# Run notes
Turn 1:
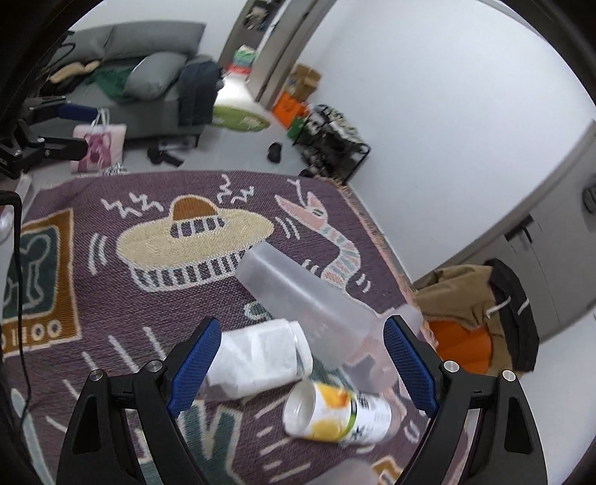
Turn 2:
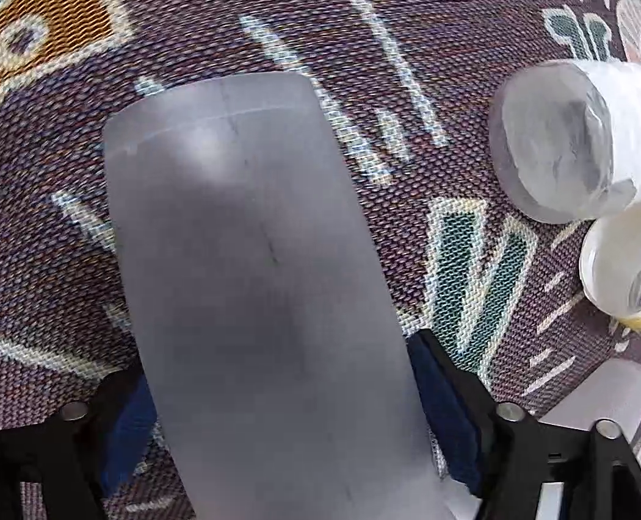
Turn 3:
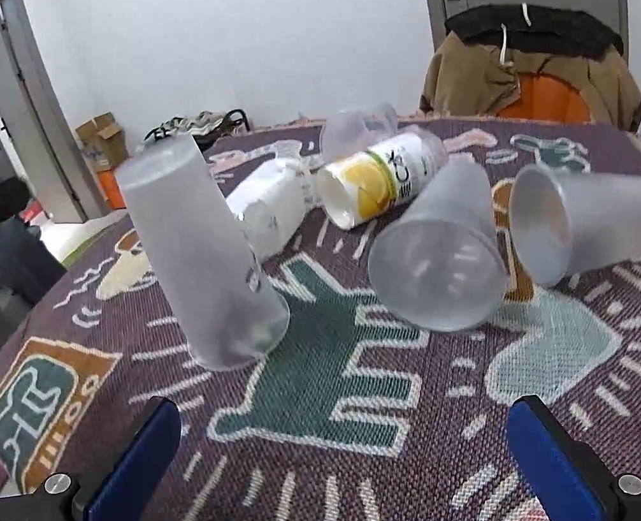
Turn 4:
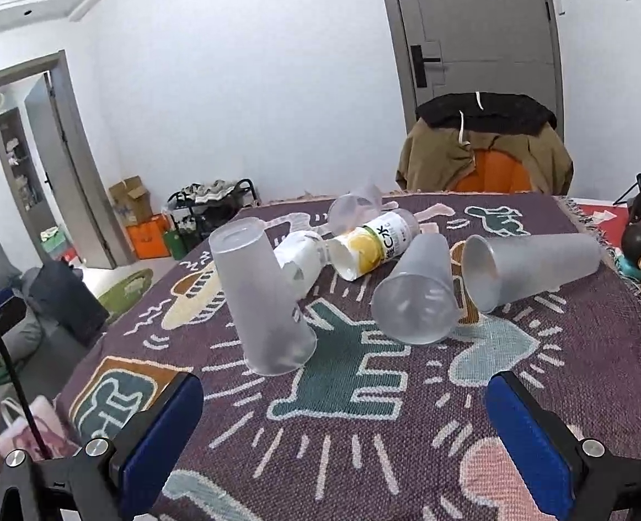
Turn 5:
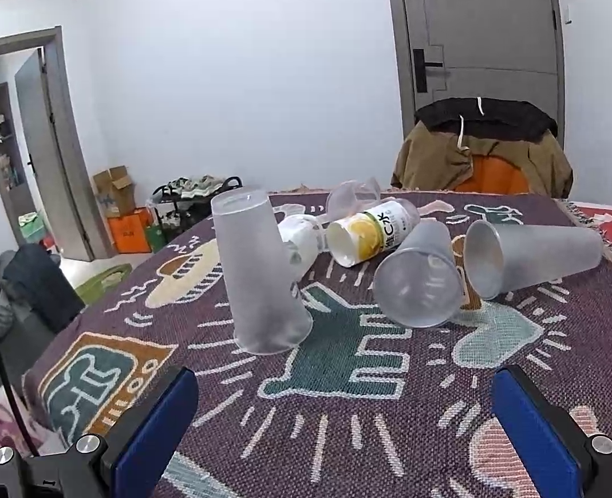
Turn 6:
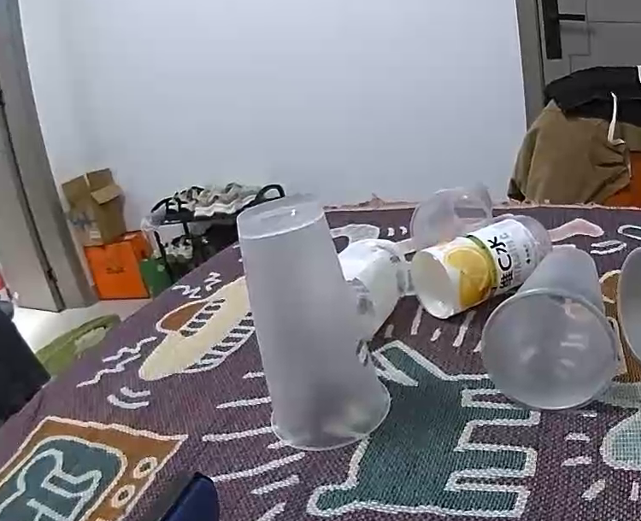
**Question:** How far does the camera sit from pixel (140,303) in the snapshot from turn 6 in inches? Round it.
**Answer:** ~106in.

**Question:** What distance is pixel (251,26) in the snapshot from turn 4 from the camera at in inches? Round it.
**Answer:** ~64in.

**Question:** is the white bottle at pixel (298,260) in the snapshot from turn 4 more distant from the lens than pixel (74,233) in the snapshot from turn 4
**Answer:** No.

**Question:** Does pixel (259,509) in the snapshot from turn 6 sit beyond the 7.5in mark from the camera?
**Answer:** Yes.

